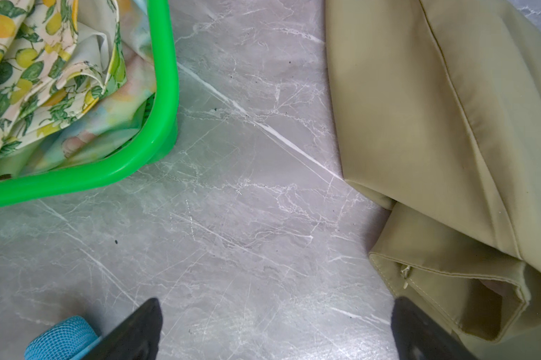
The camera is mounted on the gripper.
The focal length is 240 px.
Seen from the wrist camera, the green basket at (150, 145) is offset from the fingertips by 8.8 centimetres to the left.
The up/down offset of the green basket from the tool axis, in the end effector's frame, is 3.2 centimetres up.
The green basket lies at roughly 16.3 centimetres from the camera.
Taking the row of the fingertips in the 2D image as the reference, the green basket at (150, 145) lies above it.
